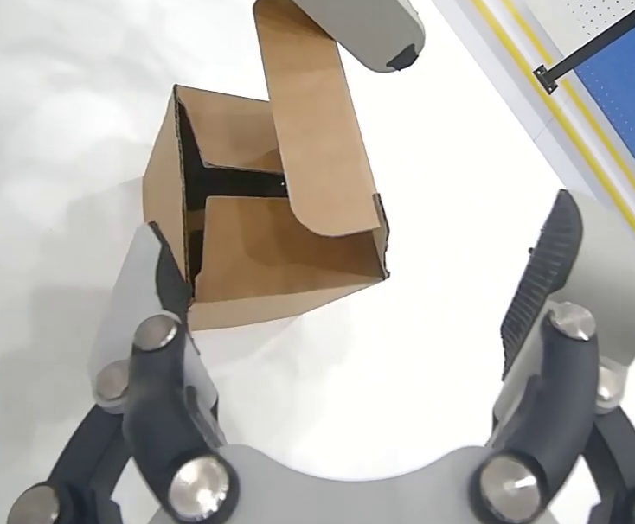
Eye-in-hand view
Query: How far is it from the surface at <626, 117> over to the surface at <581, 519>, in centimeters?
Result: 191.0
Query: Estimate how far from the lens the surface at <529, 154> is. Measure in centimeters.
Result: 41.5
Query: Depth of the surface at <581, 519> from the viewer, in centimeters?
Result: 32.0
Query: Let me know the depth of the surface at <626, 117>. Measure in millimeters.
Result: 1602
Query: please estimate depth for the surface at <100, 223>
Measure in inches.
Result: 8.6
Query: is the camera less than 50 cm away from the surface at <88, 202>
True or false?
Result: true
